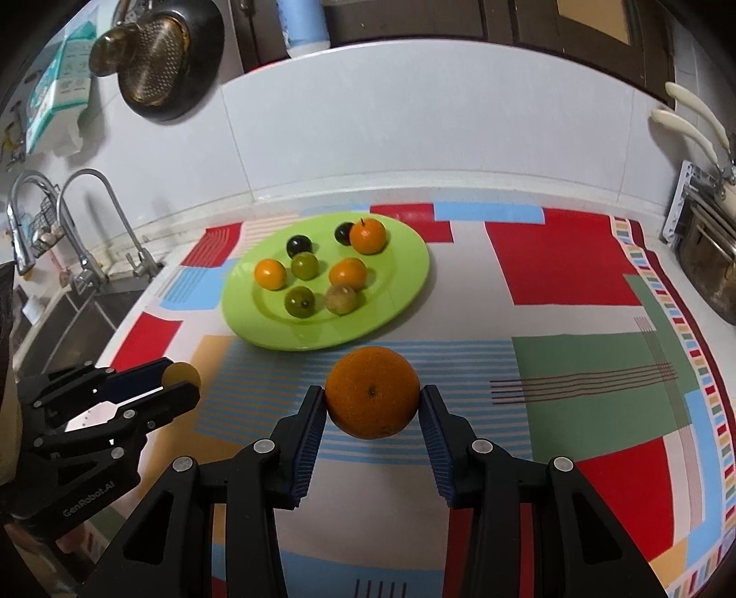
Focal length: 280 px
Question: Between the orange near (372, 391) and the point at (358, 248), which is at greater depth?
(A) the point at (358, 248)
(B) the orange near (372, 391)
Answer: A

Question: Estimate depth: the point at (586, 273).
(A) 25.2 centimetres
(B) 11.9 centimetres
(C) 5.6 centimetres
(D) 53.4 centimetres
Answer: A

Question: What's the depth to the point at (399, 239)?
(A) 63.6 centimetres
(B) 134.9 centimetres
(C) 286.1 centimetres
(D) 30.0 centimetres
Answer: D

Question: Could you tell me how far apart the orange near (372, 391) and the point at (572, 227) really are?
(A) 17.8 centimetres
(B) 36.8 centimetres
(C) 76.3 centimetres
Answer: B

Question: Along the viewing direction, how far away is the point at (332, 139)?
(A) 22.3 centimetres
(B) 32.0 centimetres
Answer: B

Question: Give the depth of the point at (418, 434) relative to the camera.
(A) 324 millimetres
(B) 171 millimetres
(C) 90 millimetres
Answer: B

